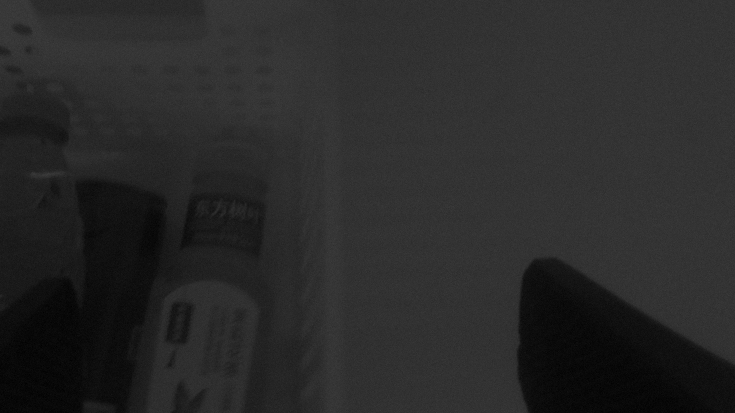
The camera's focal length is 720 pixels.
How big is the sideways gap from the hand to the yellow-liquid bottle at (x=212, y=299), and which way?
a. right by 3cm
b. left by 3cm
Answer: b
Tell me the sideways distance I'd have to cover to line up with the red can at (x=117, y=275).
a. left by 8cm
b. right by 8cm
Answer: a
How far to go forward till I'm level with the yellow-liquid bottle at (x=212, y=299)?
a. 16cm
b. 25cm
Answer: a
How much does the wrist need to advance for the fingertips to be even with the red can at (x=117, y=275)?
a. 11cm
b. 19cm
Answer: b
